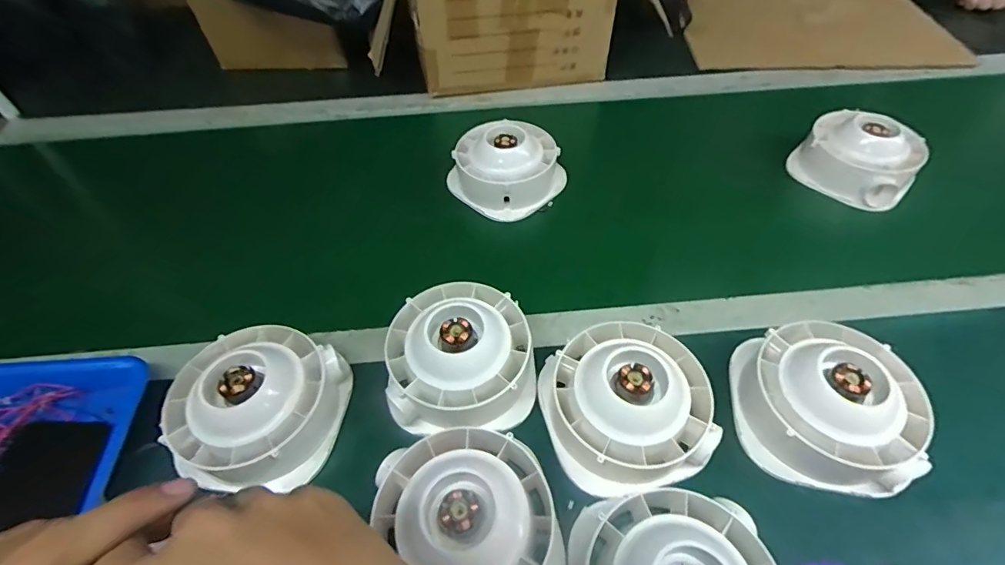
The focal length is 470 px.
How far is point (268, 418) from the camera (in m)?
0.38
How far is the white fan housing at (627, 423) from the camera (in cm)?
40.4
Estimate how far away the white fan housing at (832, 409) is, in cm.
40.1
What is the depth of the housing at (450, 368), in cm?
43.8
